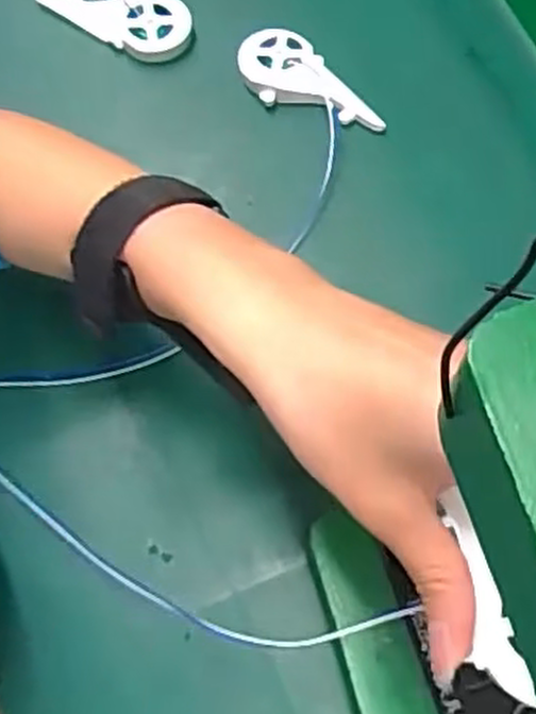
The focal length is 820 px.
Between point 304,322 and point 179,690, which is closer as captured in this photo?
point 304,322

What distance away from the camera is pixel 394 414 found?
229 millimetres

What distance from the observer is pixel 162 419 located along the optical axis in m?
0.42

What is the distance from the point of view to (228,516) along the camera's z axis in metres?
0.40

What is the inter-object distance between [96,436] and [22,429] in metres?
0.04

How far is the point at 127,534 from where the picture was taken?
0.40 metres

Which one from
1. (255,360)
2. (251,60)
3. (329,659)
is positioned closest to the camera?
(255,360)

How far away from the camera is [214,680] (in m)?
0.38

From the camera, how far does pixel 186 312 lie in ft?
0.84

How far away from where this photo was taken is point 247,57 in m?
0.47

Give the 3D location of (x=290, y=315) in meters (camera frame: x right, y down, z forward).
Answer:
(0.007, -0.013, 0.245)

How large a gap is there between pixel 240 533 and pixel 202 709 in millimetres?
73

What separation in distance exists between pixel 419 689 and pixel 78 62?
0.40 meters

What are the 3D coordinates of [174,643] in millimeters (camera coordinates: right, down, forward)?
(-39, 124, 385)

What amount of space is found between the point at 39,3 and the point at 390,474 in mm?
415

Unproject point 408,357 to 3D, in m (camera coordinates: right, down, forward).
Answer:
(0.041, 0.000, 0.232)

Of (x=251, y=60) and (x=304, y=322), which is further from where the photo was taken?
(x=251, y=60)

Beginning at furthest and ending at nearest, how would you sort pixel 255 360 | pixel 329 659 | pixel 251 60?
pixel 251 60
pixel 329 659
pixel 255 360

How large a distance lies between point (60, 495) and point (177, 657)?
92 millimetres

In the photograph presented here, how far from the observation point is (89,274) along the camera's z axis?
29.3 centimetres

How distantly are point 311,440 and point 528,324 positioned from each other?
136 mm

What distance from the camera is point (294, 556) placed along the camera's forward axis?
0.39 meters

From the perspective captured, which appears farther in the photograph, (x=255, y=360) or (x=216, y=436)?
(x=216, y=436)
